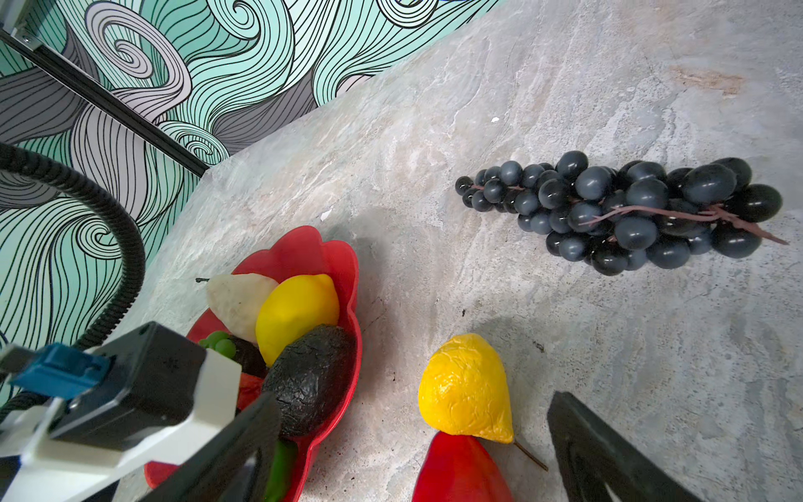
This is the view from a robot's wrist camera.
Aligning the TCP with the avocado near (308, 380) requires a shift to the left.
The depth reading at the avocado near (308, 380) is eight inches.
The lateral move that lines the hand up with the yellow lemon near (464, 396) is one inch to the right.
